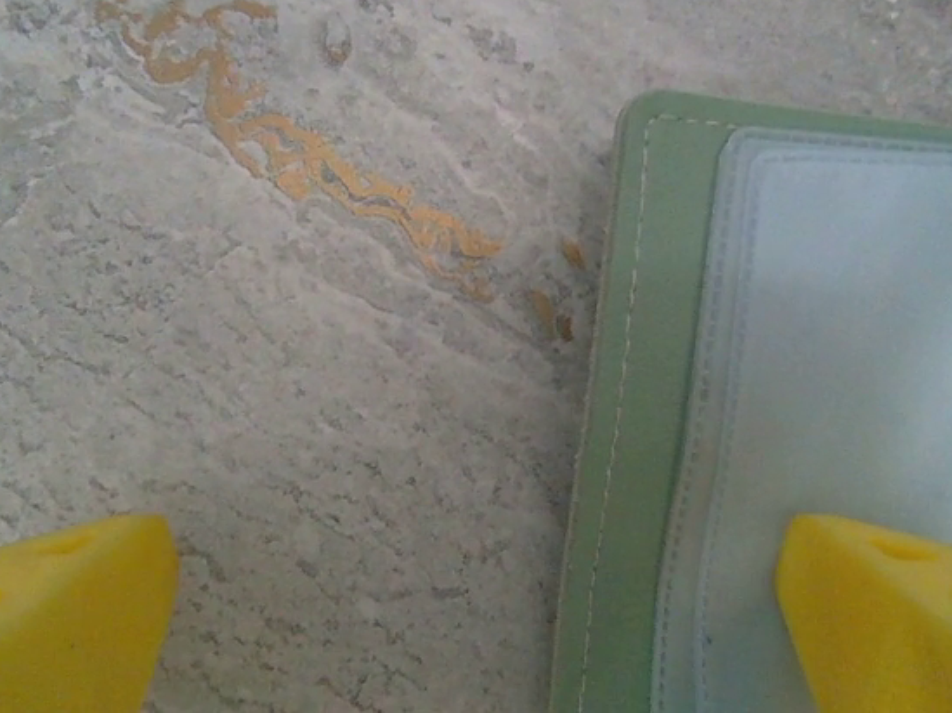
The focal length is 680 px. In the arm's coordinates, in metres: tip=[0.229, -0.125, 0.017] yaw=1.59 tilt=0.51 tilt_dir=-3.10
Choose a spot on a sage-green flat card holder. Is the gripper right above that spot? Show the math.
Sage-green flat card holder: pixel (633, 401)
Going straight down, the gripper lands at: (478, 540)
Gap right in the image ≈ 0.020 m
Gap up in the image ≈ 0.021 m
Image right, in the arm's axes = (cos(yaw), sin(yaw)) = (cos(1.59), sin(1.59)) = (-0.019, 1.000)
Image up, in the arm's axes = (-sin(yaw), cos(yaw)) = (-1.000, -0.019)
Move = gap right · image right + gap up · image up = 0.020 · (-0.019, 1.000) + 0.021 · (-1.000, -0.019) = (-0.021, 0.020) m
Target = tip + move = (0.229, -0.125) + (-0.021, 0.020) = (0.208, -0.105) m
Distance to move = √((-0.021)² + 0.020²) = 0.029 m
Lined up (within 0.02 m)? 0.029 ≥ 0.02, so no
